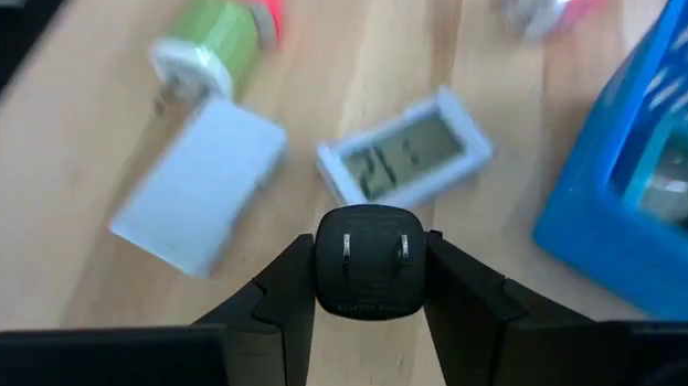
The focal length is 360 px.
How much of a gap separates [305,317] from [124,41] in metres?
0.158

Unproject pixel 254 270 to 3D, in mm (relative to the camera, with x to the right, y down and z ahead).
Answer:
(-33, 29, 133)

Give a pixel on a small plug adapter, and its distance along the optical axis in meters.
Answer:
(370, 259), 0.088 meters

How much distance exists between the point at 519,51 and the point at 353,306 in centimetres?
16.1

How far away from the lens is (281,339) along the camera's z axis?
0.061 m

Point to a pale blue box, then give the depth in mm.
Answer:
(199, 186), 126 mm

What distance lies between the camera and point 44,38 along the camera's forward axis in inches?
6.35

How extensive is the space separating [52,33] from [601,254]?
0.244 meters

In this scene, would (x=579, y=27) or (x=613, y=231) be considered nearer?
(x=613, y=231)

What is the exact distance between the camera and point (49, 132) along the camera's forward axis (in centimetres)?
14.5

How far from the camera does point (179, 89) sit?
0.469ft

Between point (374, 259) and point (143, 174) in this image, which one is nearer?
point (374, 259)

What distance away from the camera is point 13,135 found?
0.143m

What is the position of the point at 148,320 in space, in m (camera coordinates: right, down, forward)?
(-0.068, 0.044, 0.124)

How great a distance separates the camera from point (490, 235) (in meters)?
0.145

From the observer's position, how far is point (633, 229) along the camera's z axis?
0.322 feet

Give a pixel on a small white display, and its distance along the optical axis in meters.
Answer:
[404,158], 0.140 meters

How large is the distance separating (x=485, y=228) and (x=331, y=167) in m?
0.067

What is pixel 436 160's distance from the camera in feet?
0.461

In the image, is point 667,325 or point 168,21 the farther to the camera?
point 168,21
